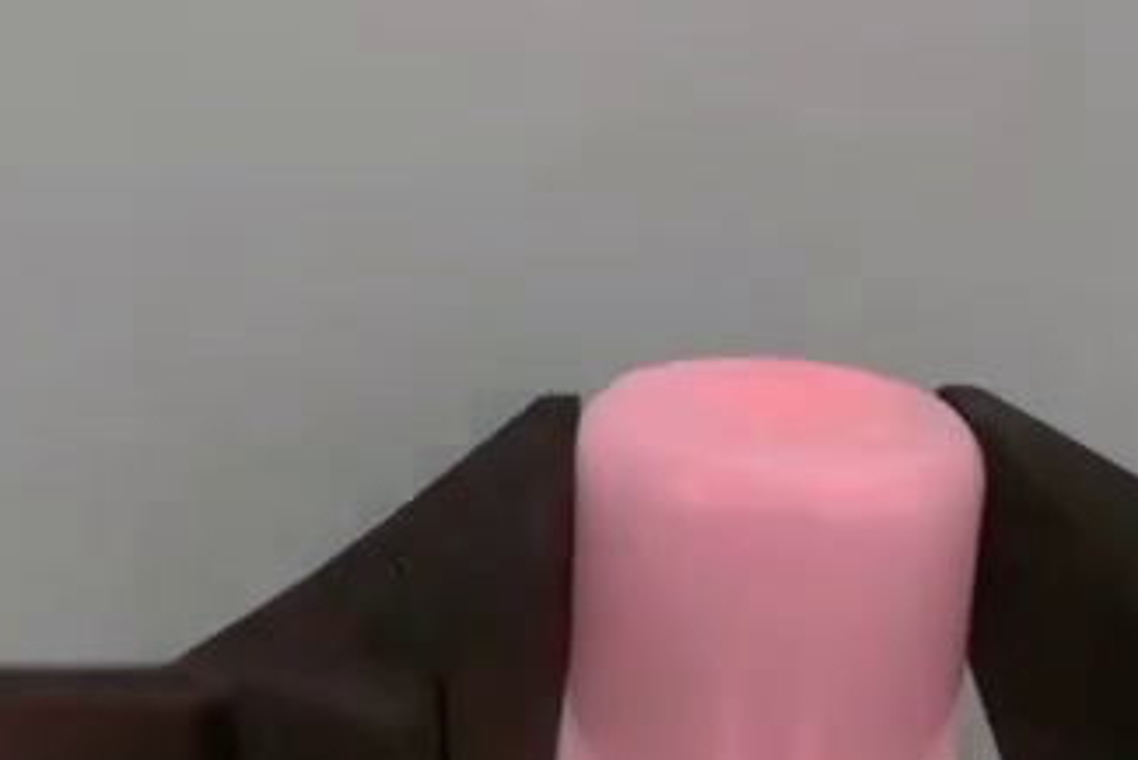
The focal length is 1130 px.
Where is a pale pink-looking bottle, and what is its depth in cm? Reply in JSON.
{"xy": [772, 474], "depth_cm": 8.3}
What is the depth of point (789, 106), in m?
0.14
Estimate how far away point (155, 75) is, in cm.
13.1
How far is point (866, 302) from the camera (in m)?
0.14
